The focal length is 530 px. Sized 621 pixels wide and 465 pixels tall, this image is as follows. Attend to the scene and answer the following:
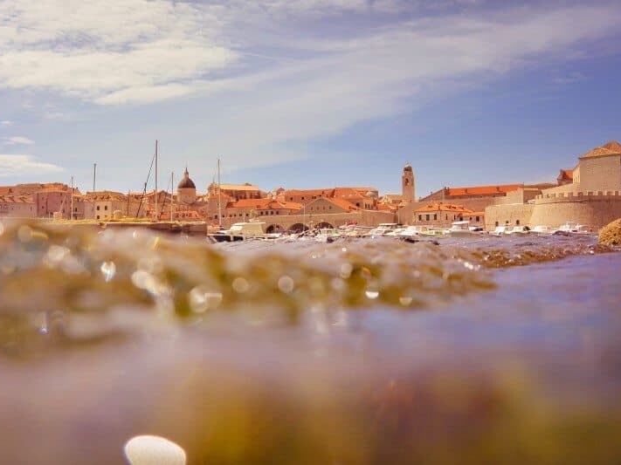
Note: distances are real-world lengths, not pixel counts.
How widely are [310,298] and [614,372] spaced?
86.8 inches

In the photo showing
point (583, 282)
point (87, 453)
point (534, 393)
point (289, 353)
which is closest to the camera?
point (87, 453)

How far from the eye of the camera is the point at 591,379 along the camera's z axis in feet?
9.00

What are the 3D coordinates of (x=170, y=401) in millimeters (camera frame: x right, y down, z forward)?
(-656, 795, 2486)

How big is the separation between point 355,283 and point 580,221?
73.4 meters

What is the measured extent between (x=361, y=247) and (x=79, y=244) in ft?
14.6

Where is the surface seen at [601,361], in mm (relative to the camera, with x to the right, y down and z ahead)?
(1613, 718, 2986)

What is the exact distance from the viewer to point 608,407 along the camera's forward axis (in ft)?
8.12

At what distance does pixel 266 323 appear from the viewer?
3628 millimetres

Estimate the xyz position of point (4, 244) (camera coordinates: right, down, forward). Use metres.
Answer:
(-2.14, 0.09, 3.68)

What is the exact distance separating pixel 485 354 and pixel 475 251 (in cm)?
798

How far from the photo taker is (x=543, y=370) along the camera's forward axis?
2.85 m

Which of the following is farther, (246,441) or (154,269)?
(154,269)

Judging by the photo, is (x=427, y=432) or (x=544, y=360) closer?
(x=427, y=432)

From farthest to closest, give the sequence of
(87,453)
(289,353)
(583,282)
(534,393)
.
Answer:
1. (583,282)
2. (289,353)
3. (534,393)
4. (87,453)

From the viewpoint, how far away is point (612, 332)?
11.7 feet

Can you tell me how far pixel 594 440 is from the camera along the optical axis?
88.6 inches

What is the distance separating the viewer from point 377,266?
5604mm

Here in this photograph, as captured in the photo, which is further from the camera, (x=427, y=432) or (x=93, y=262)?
(x=93, y=262)

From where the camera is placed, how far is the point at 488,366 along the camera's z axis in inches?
114

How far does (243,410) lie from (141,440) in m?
0.46

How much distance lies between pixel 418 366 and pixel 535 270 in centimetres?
655

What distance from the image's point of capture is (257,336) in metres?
3.34
